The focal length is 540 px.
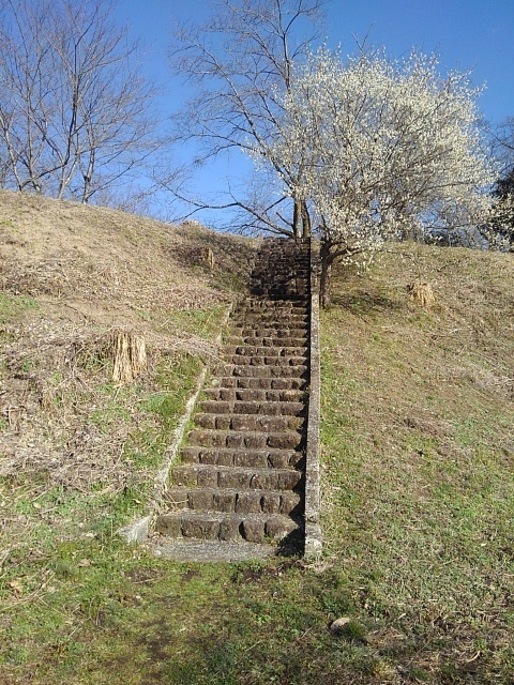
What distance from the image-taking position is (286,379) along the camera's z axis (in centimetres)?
955

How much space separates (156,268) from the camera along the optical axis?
13.9m

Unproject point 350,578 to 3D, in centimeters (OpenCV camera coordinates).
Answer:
(89, 225, 517)

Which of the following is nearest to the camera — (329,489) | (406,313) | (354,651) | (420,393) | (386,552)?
(354,651)

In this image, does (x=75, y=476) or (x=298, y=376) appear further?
(x=298, y=376)

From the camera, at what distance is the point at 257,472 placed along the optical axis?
7.19 meters

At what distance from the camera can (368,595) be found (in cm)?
486

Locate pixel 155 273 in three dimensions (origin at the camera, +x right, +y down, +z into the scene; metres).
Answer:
(-2.52, -1.72, 13.48)

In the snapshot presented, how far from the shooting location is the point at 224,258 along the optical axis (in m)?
16.2

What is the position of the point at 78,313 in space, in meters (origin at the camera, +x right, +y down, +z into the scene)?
(-3.20, -0.53, 9.74)

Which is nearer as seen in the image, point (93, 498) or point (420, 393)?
point (93, 498)

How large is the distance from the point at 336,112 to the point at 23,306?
8.31 metres

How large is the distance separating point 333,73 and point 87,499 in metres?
11.9

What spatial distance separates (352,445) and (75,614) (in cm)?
449

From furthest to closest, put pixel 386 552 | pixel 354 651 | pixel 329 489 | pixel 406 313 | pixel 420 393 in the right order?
pixel 406 313, pixel 420 393, pixel 329 489, pixel 386 552, pixel 354 651

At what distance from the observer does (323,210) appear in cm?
1230

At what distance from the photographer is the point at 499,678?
3791 millimetres

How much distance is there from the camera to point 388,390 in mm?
9680

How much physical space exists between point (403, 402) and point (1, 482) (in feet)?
20.7

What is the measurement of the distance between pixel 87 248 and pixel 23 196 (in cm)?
384

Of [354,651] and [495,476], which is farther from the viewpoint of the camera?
[495,476]

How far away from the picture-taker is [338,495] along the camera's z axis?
6.77 meters

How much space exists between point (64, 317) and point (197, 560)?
5.32 m
